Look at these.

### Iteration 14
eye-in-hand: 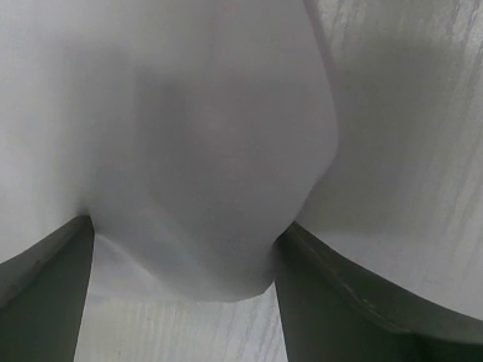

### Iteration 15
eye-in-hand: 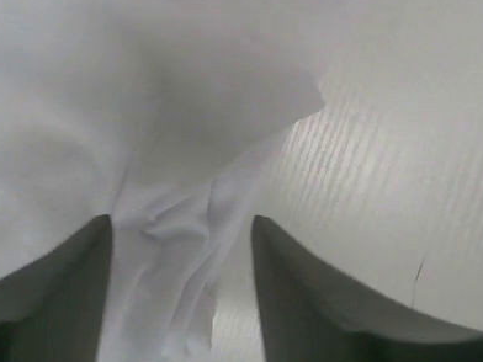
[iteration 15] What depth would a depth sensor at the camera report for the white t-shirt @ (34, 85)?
Approximately 21.0 cm.
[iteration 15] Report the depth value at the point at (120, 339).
Its depth is about 19.0 cm.
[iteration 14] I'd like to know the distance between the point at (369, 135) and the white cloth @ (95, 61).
Approximately 8.3 cm.
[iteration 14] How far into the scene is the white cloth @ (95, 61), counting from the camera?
14.0 cm or so.
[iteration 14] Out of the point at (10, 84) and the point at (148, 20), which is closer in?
The point at (148, 20) is nearer the lens.
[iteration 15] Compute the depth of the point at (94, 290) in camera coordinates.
11.6 cm.
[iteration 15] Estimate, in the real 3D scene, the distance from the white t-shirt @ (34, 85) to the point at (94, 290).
About 13.1 cm, straight-line.
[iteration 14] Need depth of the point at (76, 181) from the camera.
Maybe 15.4 cm.
